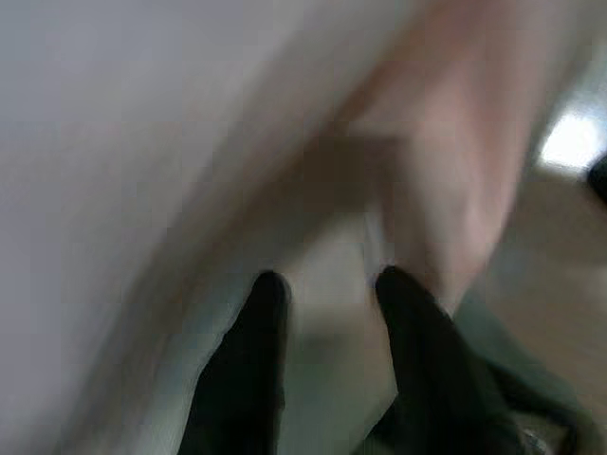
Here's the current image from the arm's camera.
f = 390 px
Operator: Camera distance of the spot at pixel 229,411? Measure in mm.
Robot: Its depth is about 64 millimetres.
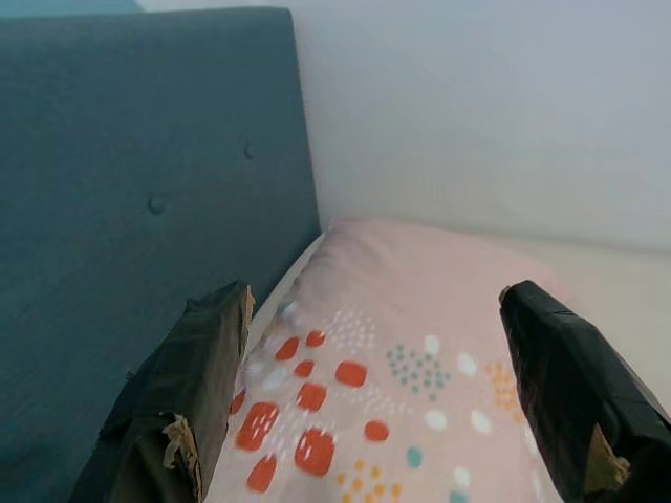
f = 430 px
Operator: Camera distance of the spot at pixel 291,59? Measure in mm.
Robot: Its depth is about 803 millimetres.
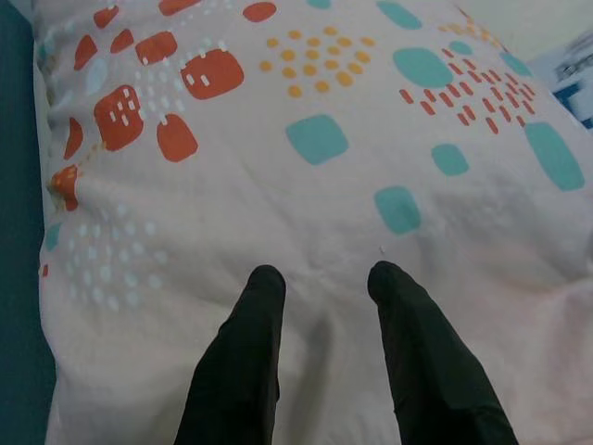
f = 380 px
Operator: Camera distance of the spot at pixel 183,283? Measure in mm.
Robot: Its depth is about 174 millimetres.
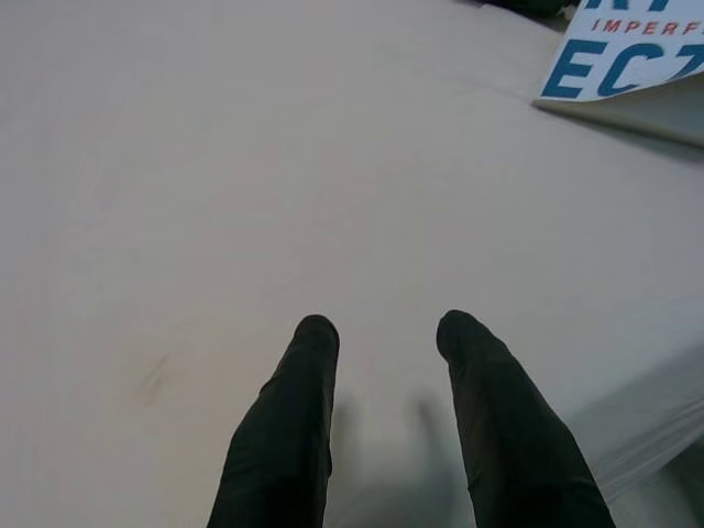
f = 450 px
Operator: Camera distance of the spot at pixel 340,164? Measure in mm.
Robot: Its depth is about 289 millimetres.
